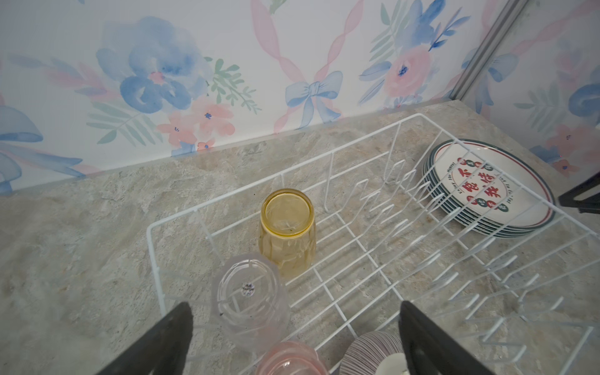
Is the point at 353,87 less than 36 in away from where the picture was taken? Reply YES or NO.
YES
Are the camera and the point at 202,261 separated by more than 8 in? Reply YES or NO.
YES
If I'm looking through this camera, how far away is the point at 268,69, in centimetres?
Close to 41.3 cm.
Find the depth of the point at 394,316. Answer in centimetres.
Approximately 27.0 cm.
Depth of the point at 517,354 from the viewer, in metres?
Roughly 0.265 m.
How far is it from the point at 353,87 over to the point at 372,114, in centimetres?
Roughly 10.3 cm in a straight line.
